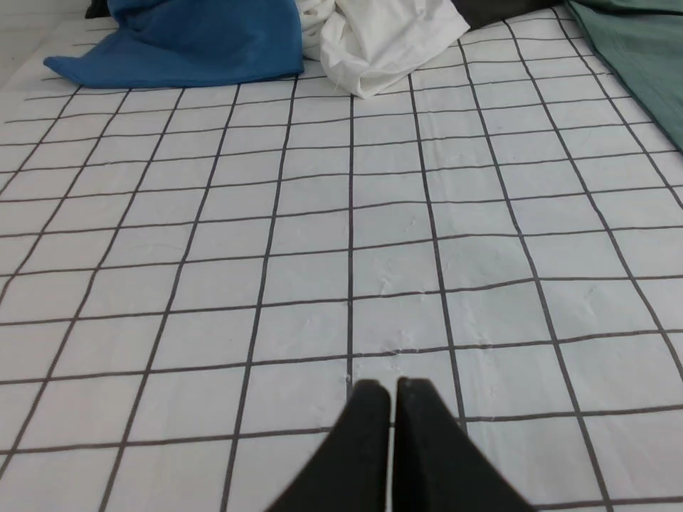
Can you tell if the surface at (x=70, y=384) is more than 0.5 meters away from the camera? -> No.
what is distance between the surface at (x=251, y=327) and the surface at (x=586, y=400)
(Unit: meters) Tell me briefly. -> About 0.159 meters.
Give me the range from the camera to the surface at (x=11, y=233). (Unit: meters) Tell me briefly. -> 0.404 meters from the camera.
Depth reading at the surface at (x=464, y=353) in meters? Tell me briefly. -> Roughly 0.291 meters.
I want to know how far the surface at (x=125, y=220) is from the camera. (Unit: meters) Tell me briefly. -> About 0.405 meters.
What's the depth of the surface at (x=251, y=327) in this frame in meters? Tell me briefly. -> Somewhere near 0.319 meters.
